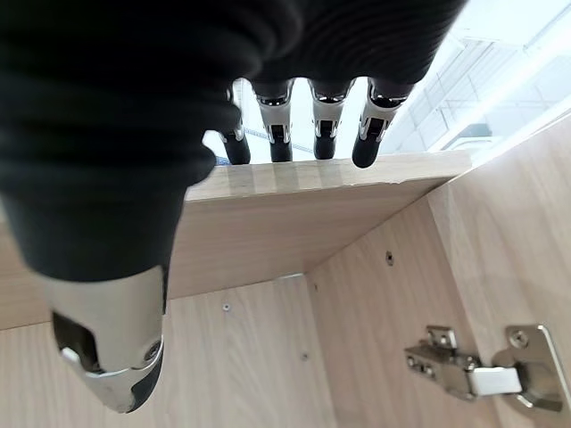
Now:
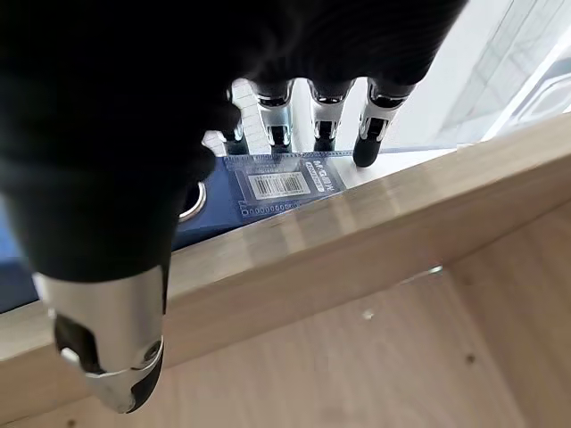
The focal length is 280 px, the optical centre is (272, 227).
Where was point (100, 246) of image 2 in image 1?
on the gripper
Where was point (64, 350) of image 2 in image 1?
on the gripper
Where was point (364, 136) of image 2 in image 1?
on the gripper
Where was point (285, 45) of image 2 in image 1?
on the gripper
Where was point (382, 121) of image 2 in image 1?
on the gripper
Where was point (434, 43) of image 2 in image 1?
on the gripper
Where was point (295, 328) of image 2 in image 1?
hidden
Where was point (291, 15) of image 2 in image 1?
on the gripper
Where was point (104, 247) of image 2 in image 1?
on the gripper
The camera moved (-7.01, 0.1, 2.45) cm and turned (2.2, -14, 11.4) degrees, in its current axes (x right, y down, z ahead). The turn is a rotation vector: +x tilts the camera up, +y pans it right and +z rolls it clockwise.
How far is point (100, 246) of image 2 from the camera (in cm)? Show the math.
In image 1: it moves with the camera, so can't triangulate
Estimated depth ≈ 5.2 cm
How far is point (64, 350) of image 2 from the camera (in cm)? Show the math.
In image 1: it moves with the camera, so can't triangulate
Estimated depth ≈ 6.6 cm
